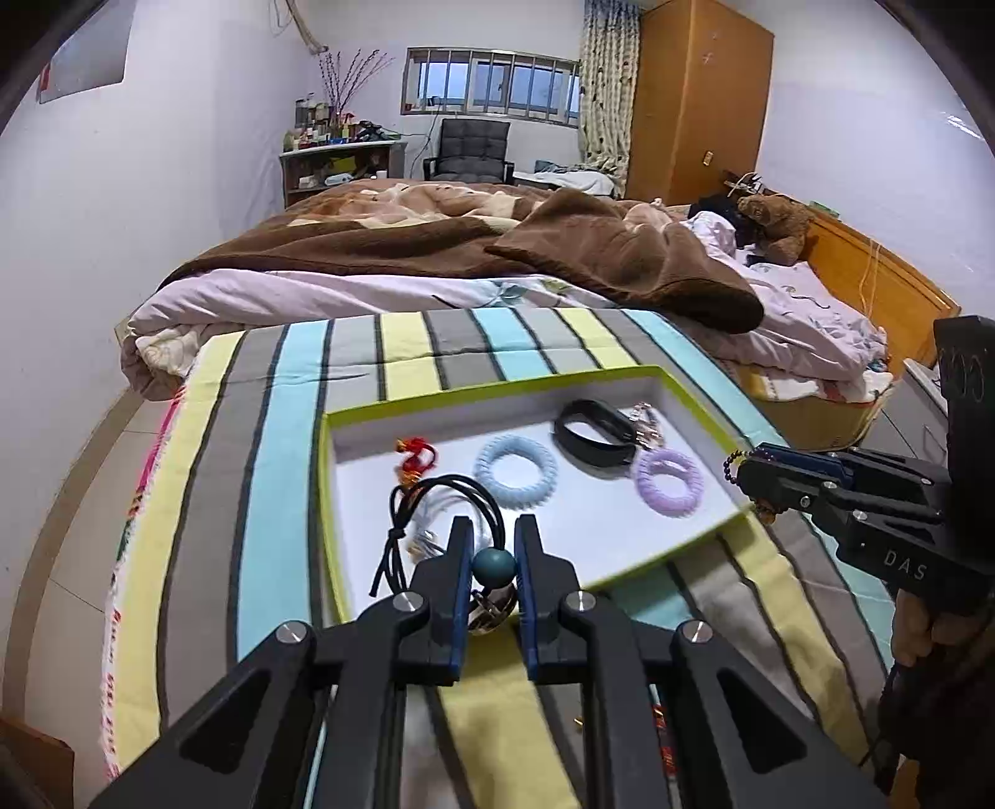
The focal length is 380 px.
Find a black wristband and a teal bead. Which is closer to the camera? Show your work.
Black wristband: at (599, 453), depth ≈ 25.5 cm
Teal bead: at (492, 569), depth ≈ 10.3 cm
Compare the depths: 10.3 < 25.5
Closer to the camera: teal bead
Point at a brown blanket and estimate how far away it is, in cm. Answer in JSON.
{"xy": [623, 251], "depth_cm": 63.0}
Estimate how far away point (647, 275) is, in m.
0.60
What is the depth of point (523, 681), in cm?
15.7
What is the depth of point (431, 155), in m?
2.05
